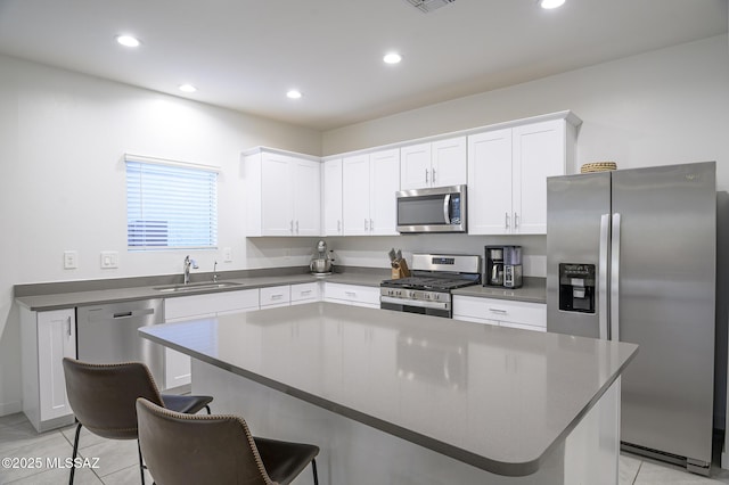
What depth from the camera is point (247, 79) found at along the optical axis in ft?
11.4

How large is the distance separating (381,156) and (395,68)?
1.08 metres

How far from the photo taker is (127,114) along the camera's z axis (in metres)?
3.55

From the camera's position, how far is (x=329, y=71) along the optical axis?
10.9ft

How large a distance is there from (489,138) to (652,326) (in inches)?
72.4

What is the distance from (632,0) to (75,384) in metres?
3.29

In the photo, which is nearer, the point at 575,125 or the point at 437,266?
the point at 575,125

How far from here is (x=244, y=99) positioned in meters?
3.97

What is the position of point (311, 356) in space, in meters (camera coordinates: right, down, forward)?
(-0.18, 0.39, 1.41)

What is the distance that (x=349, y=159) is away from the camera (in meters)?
4.55

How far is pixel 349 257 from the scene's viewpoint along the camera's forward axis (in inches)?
198

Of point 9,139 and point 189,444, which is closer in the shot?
point 189,444

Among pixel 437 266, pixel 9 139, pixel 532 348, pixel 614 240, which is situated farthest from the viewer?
pixel 437 266

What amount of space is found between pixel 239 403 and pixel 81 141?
8.98 feet

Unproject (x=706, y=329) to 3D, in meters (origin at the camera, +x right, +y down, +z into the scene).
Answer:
(1.88, 0.48, 2.25)

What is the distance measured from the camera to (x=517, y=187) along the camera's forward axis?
3312mm

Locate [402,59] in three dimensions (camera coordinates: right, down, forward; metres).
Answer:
(0.29, -1.39, 3.12)

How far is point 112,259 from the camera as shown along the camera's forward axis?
3465 millimetres

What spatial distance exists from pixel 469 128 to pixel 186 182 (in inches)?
110

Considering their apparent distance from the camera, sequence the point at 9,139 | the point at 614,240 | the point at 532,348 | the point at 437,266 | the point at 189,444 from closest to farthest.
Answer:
the point at 189,444 < the point at 532,348 < the point at 614,240 < the point at 9,139 < the point at 437,266

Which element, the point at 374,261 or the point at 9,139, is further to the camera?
the point at 374,261

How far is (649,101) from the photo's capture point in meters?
3.03

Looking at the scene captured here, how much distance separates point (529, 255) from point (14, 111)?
13.7 ft
